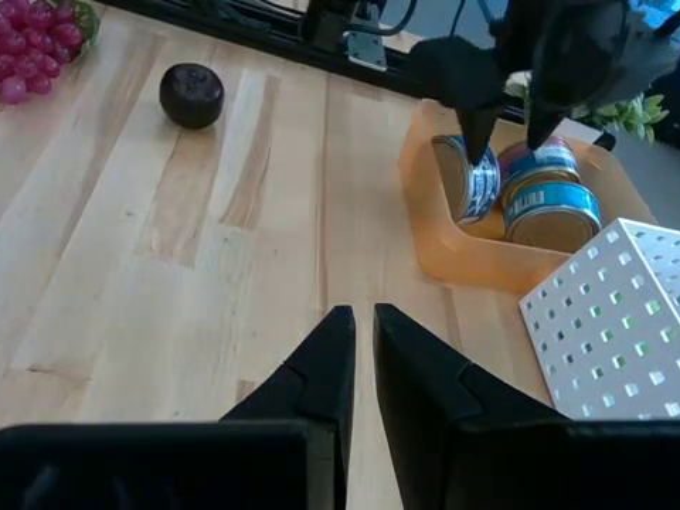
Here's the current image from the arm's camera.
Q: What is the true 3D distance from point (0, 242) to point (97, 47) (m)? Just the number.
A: 0.253
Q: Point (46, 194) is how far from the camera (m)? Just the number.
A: 0.332
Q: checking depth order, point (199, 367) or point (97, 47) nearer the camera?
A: point (199, 367)
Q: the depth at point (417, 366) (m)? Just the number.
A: 0.074
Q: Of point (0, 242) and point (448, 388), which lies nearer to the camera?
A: point (448, 388)
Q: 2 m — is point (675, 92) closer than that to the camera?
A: no
